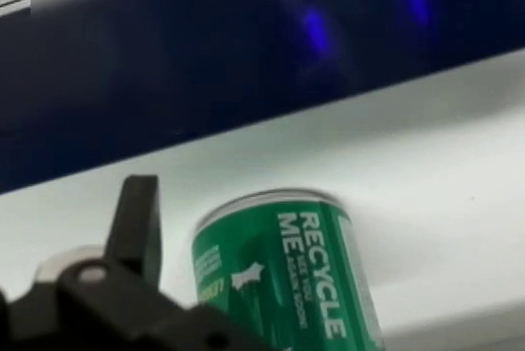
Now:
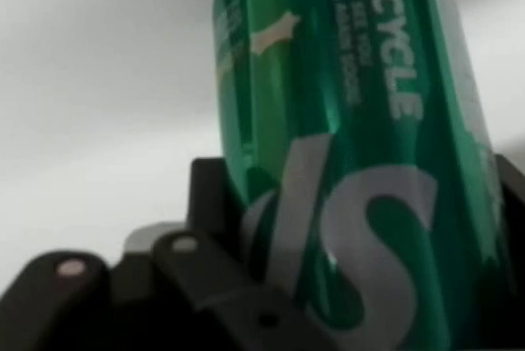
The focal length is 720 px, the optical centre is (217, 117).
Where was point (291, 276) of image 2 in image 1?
out of view
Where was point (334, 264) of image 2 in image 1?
out of view
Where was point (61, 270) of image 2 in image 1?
on the gripper
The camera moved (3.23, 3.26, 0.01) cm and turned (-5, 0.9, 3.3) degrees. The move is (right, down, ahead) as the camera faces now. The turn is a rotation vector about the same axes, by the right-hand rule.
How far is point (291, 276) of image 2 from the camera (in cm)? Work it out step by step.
Same point in image 1: out of view, so can't triangulate
Estimated depth ≈ 12.6 cm
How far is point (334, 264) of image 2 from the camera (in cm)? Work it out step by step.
Same point in image 1: out of view, so can't triangulate
Estimated depth ≈ 12.3 cm
